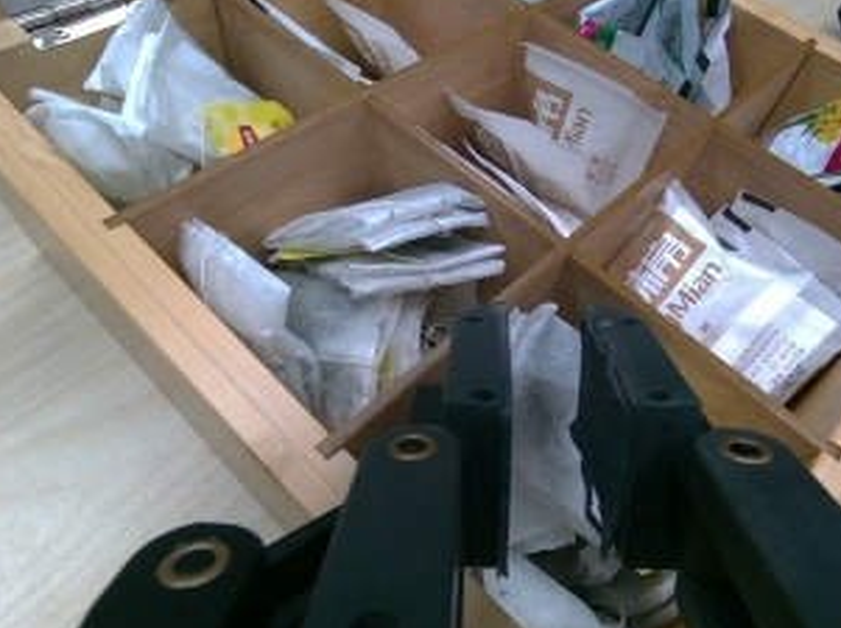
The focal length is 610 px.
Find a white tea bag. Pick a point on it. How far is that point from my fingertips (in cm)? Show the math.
Where the fingertips would meet: at (549, 361), depth ≈ 11.2 cm
White tea bag: at (236, 286), depth ≈ 12.6 cm
Forward = object depth - fingertip depth = 12.6 - 11.2 = 1.4 cm
Right of the fingertips ≈ -6.4 cm
Down from the fingertips ≈ -1.5 cm
Straight-line distance = √(forward² + right² + down²) = √(1.4² + (-6.4)² + (-1.5)²) = 6.7 cm
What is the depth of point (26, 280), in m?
0.200
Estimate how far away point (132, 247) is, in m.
0.124
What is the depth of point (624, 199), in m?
0.153
